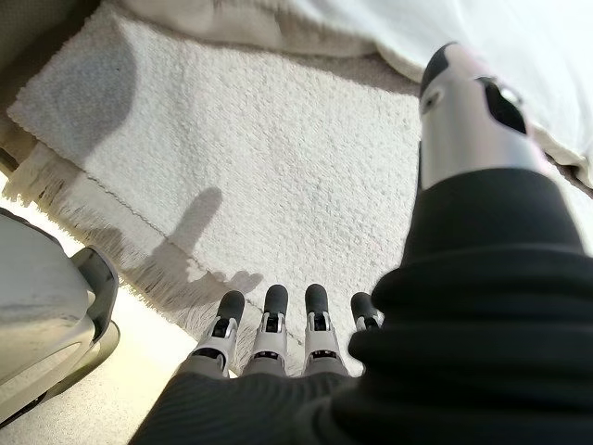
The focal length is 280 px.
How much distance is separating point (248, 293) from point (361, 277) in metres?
0.095

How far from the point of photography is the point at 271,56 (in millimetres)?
213

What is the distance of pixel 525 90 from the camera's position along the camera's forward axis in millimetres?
244

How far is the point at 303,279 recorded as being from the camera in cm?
23.1

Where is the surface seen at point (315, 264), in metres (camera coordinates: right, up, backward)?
(0.018, -0.030, -0.232)

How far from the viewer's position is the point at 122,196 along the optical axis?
0.703 feet

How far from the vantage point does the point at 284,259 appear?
22.8cm

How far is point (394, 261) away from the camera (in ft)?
0.799

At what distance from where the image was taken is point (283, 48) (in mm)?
211

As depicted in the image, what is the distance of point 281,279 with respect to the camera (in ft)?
0.751

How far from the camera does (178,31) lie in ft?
0.686

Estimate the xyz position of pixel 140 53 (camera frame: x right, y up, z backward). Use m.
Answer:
(-0.113, 0.129, -0.210)

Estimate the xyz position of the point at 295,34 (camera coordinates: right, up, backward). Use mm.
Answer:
(1, 139, -206)
